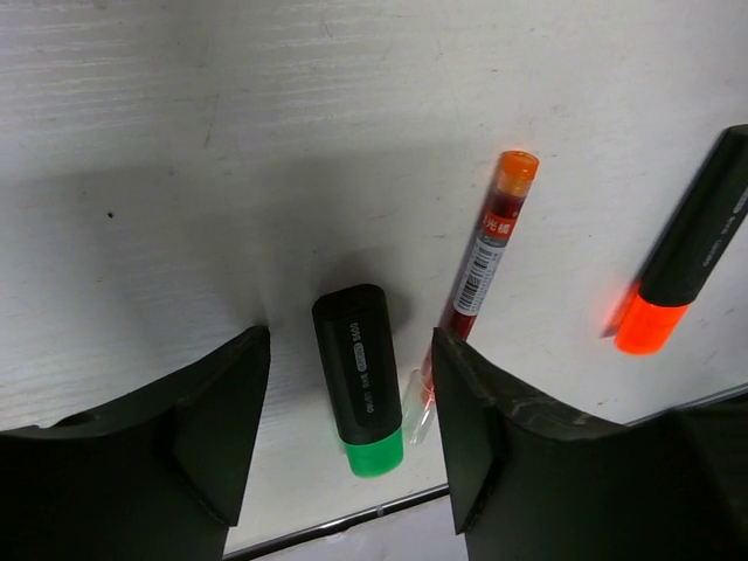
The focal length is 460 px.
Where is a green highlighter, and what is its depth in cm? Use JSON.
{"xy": [352, 318], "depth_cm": 14.4}
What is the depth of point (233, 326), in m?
0.144
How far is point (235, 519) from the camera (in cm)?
11.4
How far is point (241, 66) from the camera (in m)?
0.096
